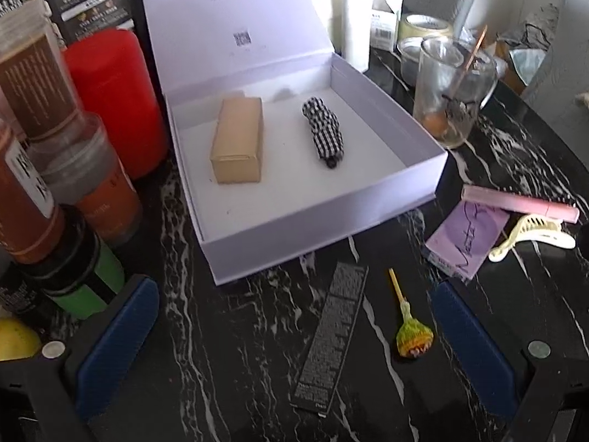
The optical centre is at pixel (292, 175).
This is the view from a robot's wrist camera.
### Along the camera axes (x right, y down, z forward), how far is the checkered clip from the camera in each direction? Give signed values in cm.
[3.2, -4.8, 35.0]

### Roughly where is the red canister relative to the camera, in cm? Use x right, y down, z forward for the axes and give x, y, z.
[-16.7, -7.5, 27.7]

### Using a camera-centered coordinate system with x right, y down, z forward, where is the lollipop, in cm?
[8.2, 10.4, 20.5]

